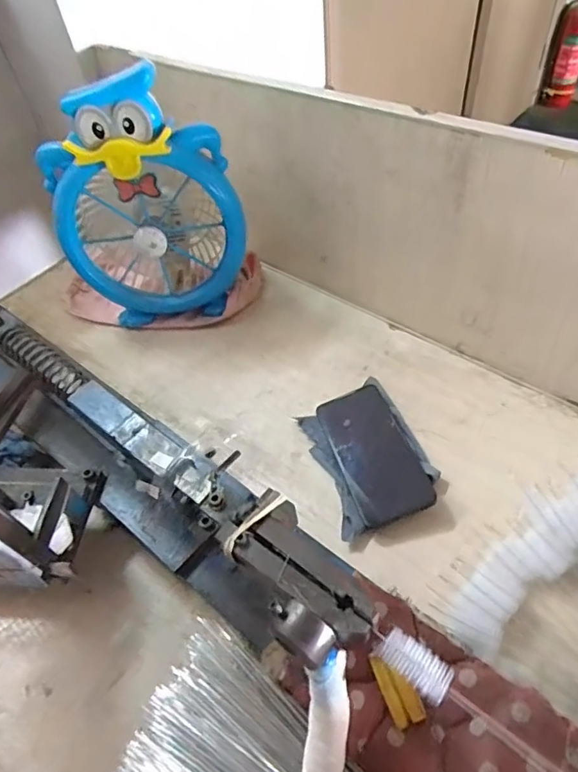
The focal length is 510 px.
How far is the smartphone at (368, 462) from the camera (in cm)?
54.9
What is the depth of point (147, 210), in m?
0.594
